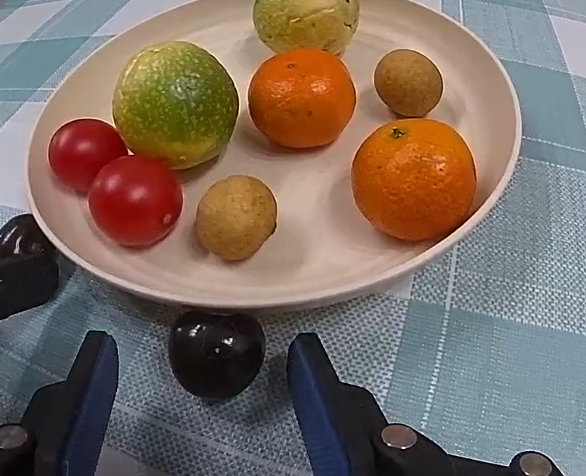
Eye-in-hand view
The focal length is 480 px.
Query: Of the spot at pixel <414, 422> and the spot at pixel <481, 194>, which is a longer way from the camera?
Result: The spot at pixel <481, 194> is the farther one.
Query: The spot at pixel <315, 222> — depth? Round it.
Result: Roughly 6 in.
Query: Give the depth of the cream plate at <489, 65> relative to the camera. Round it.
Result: About 7 in from the camera.
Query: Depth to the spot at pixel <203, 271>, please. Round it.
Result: I'd say 6 in.
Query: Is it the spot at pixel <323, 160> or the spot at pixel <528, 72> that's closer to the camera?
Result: The closer one is the spot at pixel <323, 160>.
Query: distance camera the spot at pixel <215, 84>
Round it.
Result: Roughly 6 in from the viewpoint.
